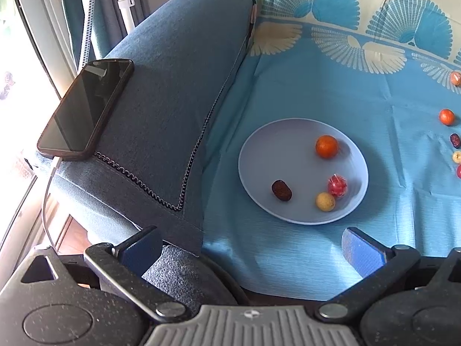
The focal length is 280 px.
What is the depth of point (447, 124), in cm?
48.5
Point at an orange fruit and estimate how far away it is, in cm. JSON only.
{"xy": [327, 146], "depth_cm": 42.0}
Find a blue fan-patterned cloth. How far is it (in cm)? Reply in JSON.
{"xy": [376, 80], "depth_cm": 57.4}
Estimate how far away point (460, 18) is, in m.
0.533
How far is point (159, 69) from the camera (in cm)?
34.2
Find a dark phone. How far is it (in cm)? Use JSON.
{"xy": [72, 130], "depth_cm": 24.7}
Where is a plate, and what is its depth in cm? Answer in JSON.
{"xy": [281, 149], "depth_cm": 43.6}
